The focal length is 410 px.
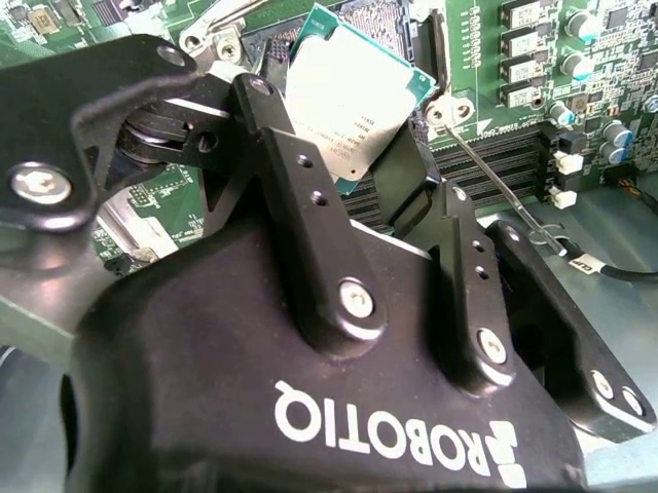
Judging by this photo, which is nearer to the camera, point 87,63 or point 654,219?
point 87,63

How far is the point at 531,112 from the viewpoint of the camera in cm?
17.4

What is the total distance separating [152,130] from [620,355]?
0.178m

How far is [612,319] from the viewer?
16.1 cm

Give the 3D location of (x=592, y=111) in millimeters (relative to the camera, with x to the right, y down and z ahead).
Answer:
(116, -58, 176)

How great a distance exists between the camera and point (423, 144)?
144 millimetres

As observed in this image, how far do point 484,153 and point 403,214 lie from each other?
0.074m

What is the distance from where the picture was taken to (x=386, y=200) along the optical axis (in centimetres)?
14.7

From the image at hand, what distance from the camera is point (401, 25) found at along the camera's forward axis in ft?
0.477

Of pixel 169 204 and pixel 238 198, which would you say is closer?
pixel 238 198

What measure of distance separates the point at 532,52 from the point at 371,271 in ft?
0.435

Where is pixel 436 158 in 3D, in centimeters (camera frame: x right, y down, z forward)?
(5.0, -3.9, 18.6)

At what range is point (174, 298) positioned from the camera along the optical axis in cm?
6.2

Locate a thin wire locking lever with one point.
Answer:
[500, 186]

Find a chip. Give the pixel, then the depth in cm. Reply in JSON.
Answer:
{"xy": [343, 98], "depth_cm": 14.3}

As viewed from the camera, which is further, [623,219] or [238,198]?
[623,219]

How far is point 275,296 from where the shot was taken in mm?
71

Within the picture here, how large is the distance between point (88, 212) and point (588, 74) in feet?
0.581

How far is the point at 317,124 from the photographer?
14.9 cm
